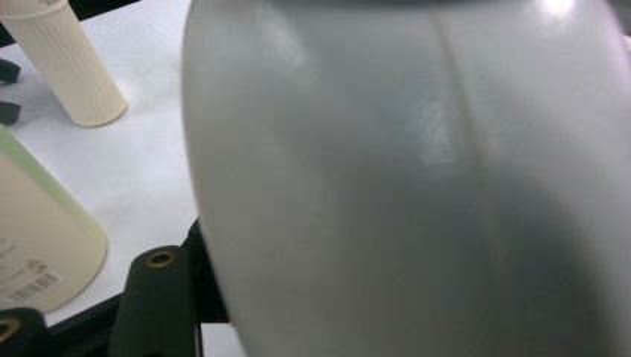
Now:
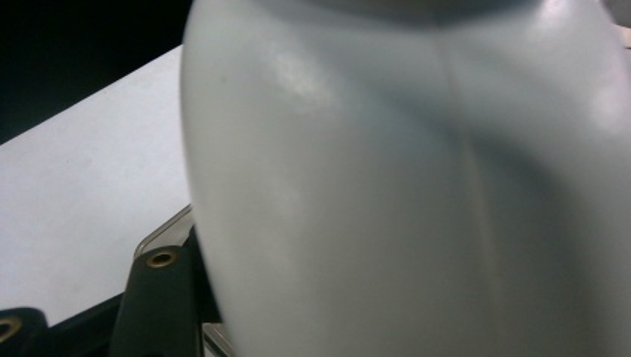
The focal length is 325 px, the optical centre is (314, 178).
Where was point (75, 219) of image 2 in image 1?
[144, 47]
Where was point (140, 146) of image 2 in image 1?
[183, 20]
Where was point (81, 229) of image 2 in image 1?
[148, 50]
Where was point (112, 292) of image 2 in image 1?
[167, 73]
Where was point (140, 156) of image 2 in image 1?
[183, 24]
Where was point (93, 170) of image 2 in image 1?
[154, 28]
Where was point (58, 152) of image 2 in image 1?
[132, 20]
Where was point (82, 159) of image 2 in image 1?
[147, 24]
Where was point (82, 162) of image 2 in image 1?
[147, 25]
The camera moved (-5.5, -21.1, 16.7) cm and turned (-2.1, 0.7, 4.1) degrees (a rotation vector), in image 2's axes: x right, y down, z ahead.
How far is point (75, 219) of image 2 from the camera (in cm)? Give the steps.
Match in image 1: (144, 47)
Lens distortion: small
Without the rotation = (144, 47) rotated by (2.1, -0.7, -4.1) degrees = (127, 45)
Parallax in y = 45 - 219 = -174 px
Pixels from centre = 45 - 178 = -133 px
Depth = (focal length · move down - pixels from centre · move ahead) / parallax = (325 · (-21.1) - (-133) · 16.7) / (-174) = (-6857.5 - (-2221.1)) / (-174) = -4636.4 / (-174) = 26.6 cm
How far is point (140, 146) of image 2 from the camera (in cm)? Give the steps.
Match in image 1: (183, 20)
Lens distortion: small
Without the rotation = (183, 20) rotated by (2.1, -0.7, -4.1) degrees = (164, 14)
Parallax in y = 14 - 146 = -132 px
Pixels from centre = 14 - 178 = -164 px
Depth = (focal length · move down - pixels from centre · move ahead) / parallax = (325 · (-21.1) - (-164) · 16.7) / (-132) = (-6857.5 - (-2738.8)) / (-132) = -4118.7 / (-132) = 31.2 cm
